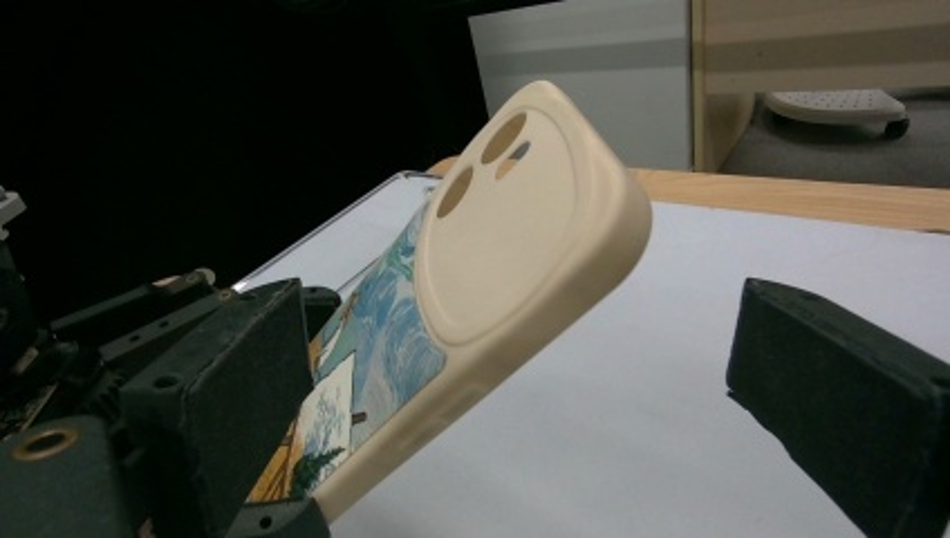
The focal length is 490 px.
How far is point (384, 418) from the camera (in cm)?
11.5
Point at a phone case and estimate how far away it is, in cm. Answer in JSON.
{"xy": [518, 243], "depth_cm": 10.4}
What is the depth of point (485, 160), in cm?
14.0
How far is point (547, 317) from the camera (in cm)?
9.3
